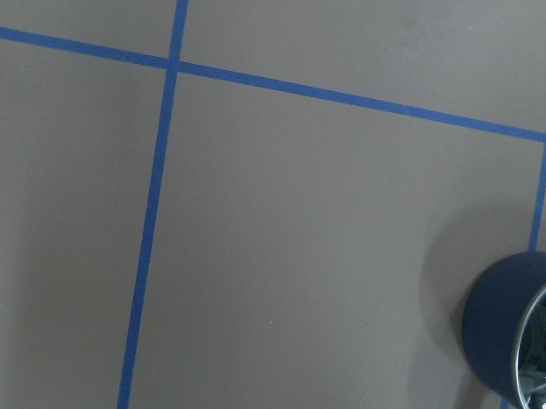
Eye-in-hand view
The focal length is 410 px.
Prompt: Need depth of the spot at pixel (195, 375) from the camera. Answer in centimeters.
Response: 39.1 cm.

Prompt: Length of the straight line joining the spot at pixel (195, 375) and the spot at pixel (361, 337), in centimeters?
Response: 16.9 cm.

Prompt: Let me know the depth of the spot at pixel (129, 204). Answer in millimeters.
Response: 376 mm.

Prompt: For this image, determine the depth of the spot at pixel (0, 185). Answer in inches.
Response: 14.1 in.

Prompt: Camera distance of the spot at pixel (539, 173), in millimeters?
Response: 439 mm.

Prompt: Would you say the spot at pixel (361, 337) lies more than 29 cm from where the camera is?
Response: Yes.

